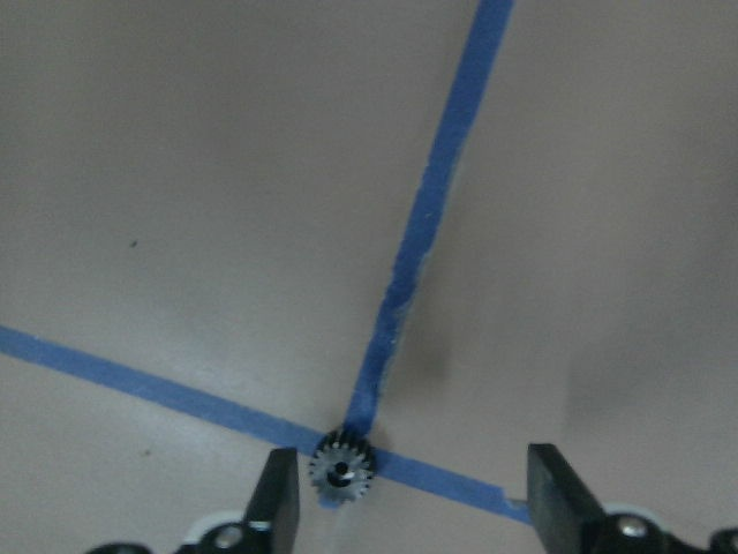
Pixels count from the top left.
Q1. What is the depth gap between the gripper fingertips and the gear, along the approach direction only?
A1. 2.4 centimetres

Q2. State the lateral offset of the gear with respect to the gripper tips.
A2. left 2.2 centimetres

